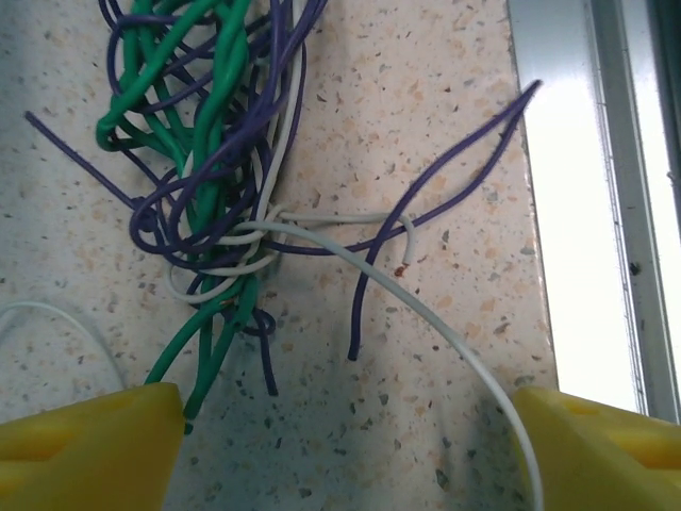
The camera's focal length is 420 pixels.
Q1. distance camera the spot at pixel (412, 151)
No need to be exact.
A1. Its depth is about 11 cm.

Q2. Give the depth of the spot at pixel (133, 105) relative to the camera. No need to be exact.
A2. Its depth is about 11 cm.

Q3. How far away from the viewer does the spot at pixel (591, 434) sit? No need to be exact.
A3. The spot at pixel (591, 434) sits about 7 cm away.

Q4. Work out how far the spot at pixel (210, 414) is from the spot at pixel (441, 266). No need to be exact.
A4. Roughly 8 cm.

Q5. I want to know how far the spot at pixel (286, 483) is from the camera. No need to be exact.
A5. The spot at pixel (286, 483) sits about 12 cm away.

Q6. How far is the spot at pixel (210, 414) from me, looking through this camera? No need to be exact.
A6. Close to 12 cm.

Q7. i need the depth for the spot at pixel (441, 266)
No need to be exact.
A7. 11 cm.

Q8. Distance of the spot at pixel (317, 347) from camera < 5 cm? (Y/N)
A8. N

